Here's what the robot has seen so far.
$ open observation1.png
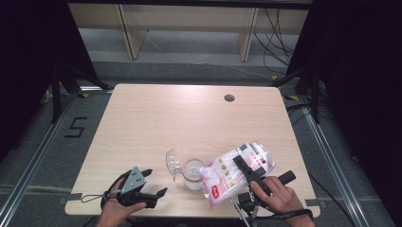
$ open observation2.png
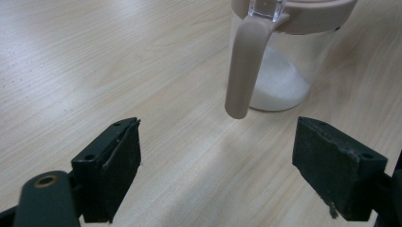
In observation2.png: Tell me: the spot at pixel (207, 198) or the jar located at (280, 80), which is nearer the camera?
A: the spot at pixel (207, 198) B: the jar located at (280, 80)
A: the spot at pixel (207, 198)
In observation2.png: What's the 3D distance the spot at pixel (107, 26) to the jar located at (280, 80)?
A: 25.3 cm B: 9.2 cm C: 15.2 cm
A: 25.3 cm
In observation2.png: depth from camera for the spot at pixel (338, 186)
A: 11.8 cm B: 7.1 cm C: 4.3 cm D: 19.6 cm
B: 7.1 cm
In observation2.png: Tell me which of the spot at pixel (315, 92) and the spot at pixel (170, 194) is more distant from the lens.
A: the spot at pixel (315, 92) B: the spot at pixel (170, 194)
A: the spot at pixel (315, 92)
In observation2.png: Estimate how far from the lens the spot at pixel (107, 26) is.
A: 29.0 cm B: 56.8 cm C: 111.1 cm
A: 29.0 cm
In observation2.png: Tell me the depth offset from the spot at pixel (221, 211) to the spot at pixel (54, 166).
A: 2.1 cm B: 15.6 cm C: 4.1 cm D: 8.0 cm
A: 2.1 cm
